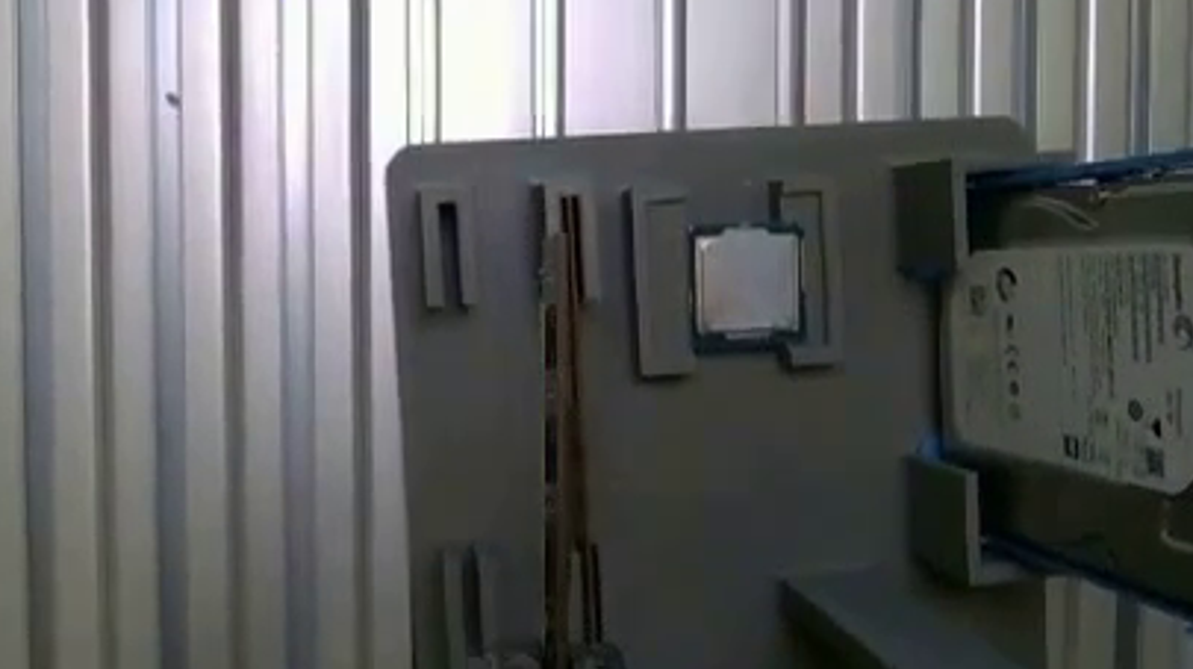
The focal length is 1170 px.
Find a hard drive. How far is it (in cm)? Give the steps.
Pixel: (1170, 422)
Endpoints: (1168, 163), (1177, 605)
Span in pixels = sqrt((1177 - 1168)^2 + (605 - 163)^2) = 442 px
True span ≈ 10.1 cm
Depth = focal length * true span / span in pixels = 1170 * 10.1 / 442 = 26.7 cm
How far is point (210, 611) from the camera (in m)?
0.362
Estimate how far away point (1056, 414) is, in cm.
30.9
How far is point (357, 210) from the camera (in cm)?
36.1
